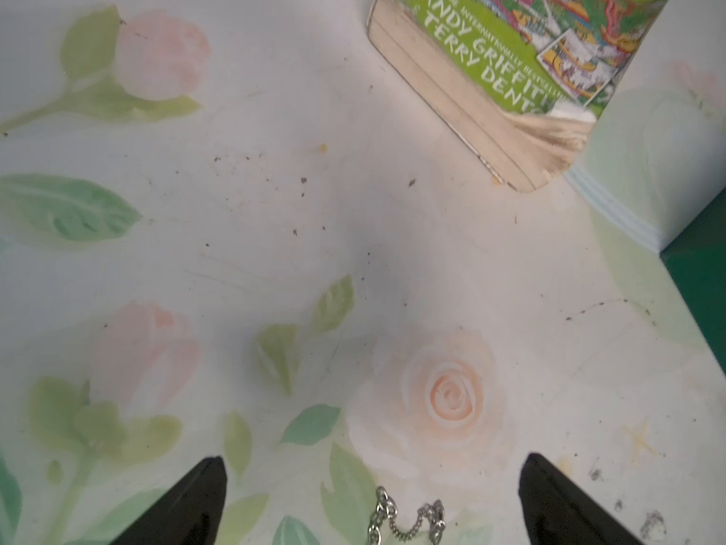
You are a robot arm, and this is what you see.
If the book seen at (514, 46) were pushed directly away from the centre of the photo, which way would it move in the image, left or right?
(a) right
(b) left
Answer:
a
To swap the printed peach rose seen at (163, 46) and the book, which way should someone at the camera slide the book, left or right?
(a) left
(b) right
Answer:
a
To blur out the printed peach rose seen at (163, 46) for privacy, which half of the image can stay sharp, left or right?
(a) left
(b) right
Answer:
b
